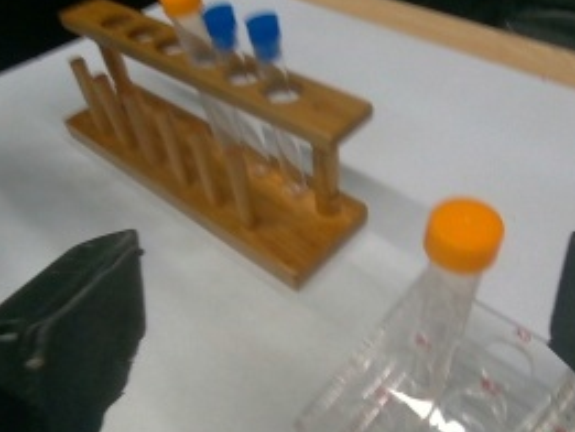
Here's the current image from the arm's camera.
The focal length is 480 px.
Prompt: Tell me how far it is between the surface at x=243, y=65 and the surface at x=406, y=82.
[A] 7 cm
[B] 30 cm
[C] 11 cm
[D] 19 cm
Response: D

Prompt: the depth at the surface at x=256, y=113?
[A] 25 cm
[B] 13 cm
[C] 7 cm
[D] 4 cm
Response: A

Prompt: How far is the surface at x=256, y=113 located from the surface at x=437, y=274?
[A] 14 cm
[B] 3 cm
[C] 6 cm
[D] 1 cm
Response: A

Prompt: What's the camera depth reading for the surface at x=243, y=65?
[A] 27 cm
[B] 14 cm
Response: A

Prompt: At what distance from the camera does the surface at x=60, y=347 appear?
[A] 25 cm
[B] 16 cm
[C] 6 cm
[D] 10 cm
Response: C

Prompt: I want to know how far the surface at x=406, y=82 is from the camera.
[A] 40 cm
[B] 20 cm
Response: A

